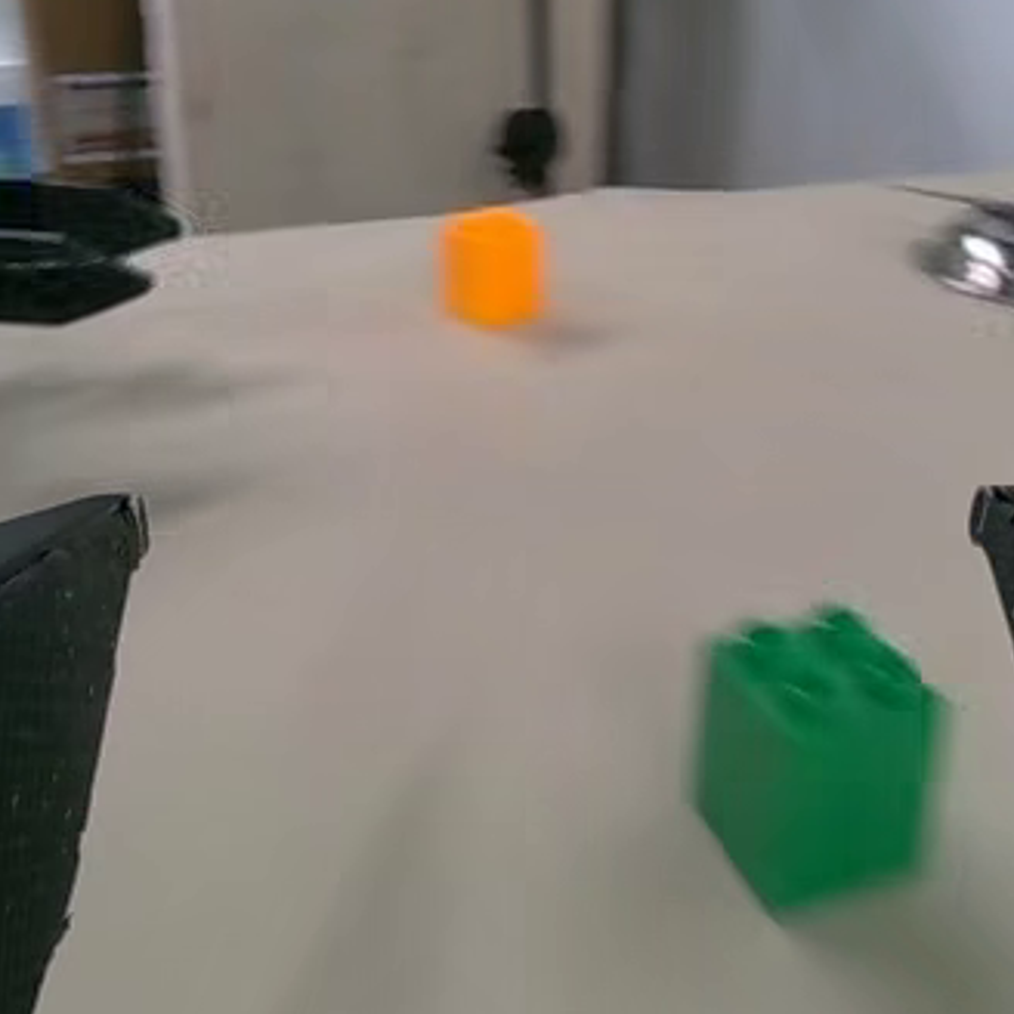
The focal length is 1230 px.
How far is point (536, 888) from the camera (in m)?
0.231
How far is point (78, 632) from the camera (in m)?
0.088
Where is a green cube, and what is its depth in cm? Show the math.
Pixel: (811, 755)
Edges: (819, 610), (819, 904)
Span in the image = 904 - 610 = 294 px
Physical span ~ 5.4 cm
Distance = focal length * physical span / span in the image = 1230 * 5.4 / 294 = 22.6 cm
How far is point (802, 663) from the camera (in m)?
0.223
